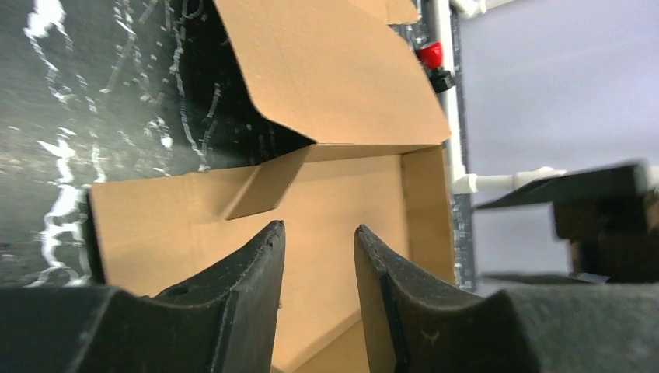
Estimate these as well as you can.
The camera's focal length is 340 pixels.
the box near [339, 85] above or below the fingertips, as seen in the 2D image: above
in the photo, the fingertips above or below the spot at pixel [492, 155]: below
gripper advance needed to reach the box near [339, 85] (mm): 168
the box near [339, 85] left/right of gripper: right
